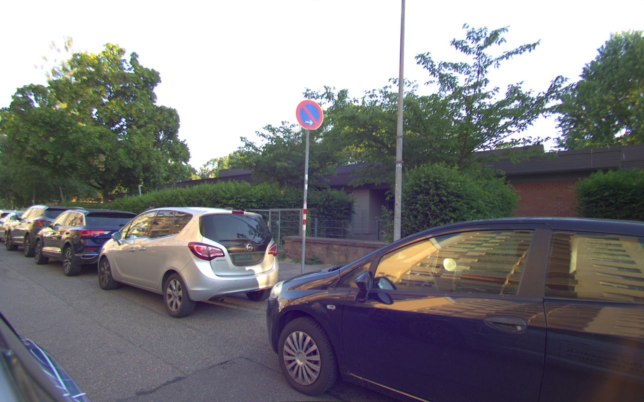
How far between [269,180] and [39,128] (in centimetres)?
1494

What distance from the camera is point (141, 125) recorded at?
2230cm

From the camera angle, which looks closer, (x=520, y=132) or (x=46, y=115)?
(x=520, y=132)

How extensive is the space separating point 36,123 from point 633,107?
50.2 m

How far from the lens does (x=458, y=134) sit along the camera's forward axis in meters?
11.4

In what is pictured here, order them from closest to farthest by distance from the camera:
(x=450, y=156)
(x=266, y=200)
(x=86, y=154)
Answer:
(x=450, y=156) → (x=266, y=200) → (x=86, y=154)

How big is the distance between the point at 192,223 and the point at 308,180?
12.7m

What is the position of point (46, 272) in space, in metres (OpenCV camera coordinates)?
(-6.59, 1.72, 8.13)

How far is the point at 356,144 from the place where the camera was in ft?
43.1

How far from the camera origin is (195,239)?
4662 mm

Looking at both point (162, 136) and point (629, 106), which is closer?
point (162, 136)

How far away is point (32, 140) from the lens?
64.6ft

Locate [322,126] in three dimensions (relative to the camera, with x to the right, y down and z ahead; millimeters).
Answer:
(98, -1411, 6583)

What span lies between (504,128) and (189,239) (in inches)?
331

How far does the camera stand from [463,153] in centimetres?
1007

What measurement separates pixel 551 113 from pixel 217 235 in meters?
10.5

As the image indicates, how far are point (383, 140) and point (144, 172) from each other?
17.8 meters

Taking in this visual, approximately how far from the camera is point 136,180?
23.8 metres

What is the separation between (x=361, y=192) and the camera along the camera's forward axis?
20.7 m

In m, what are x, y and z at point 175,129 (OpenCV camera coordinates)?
(-10.31, -5.01, 24.46)

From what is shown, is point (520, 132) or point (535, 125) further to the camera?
point (520, 132)

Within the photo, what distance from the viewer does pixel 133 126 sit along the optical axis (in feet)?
75.9

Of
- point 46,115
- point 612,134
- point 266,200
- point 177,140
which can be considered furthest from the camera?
point 612,134
